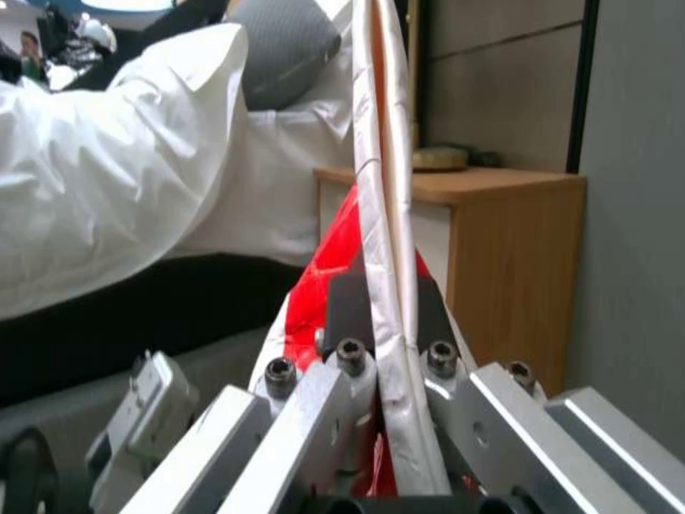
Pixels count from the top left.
**Question:** Looking at this photo, what's the depth of the spot at [291, 130]?
1: 1436 mm
2: 655 mm
3: 6905 mm
4: 3149 mm
**Answer:** 2: 655 mm

**Question:** Quick one: depth of the spot at [238, 91]?
1: 507 mm
2: 753 mm
**Answer:** 1: 507 mm

**Question:** Give the depth of the spot at [499, 350] relative to the camera.
1: 469 mm
2: 870 mm
**Answer:** 1: 469 mm

**Question:** Could you estimate how far the spot at [36, 285] is from the camera?
1: 163 mm
2: 278 mm
3: 473 mm
4: 96 mm
**Answer:** 3: 473 mm

**Question:** Tell me the distance from the viewpoint to the spot at [557, 280].
1: 516 mm
2: 252 mm
3: 123 mm
4: 60 mm
**Answer:** 1: 516 mm

**Question:** Give the depth of the spot at [613, 299] relative to the camera.
1: 516 mm
2: 887 mm
3: 1524 mm
4: 300 mm
**Answer:** 1: 516 mm

**Question:** How far does the camera sit from the spot at [220, 213]?
1: 310 mm
2: 435 mm
3: 220 mm
4: 611 mm
**Answer:** 4: 611 mm

**Question:** What distance separates the spot at [499, 350] from the spot at [220, 213]?
1: 470 mm
2: 313 mm
**Answer:** 1: 470 mm

